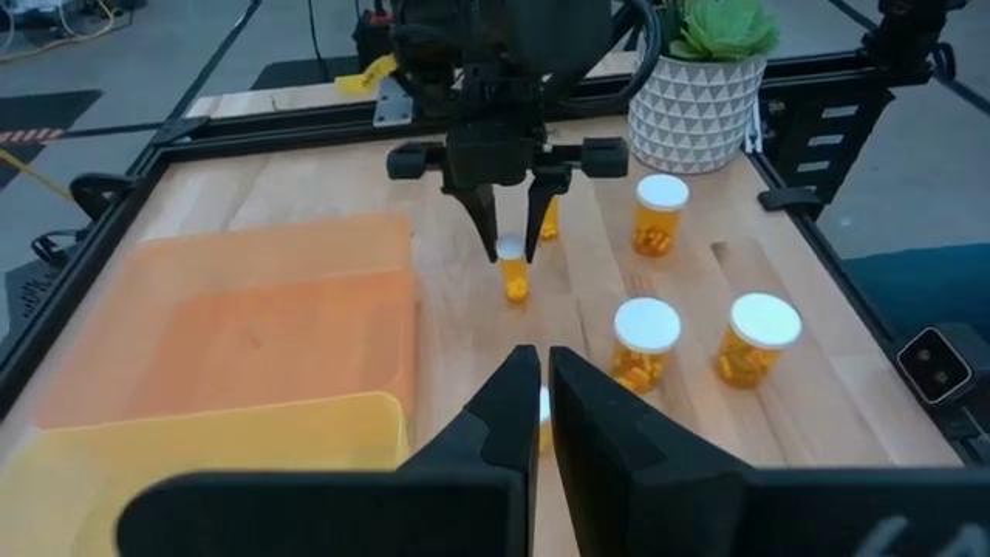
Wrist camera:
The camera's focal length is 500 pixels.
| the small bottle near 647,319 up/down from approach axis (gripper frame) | 9 centimeters down |
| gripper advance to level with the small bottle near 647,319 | 22 centimeters |
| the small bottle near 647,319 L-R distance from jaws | 9 centimeters to the right |
